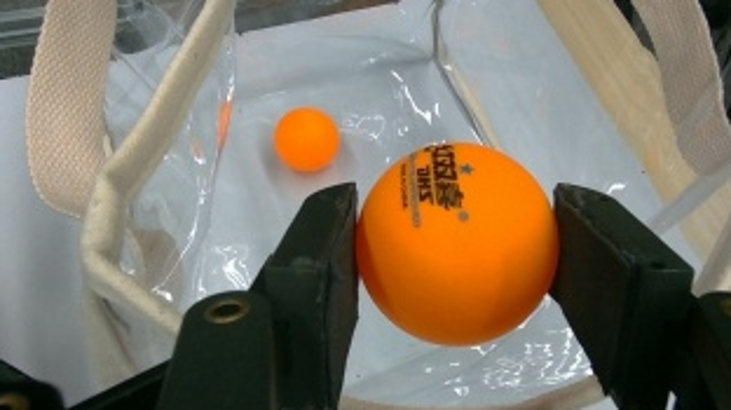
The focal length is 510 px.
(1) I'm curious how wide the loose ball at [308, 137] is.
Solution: Around 4.0 cm.
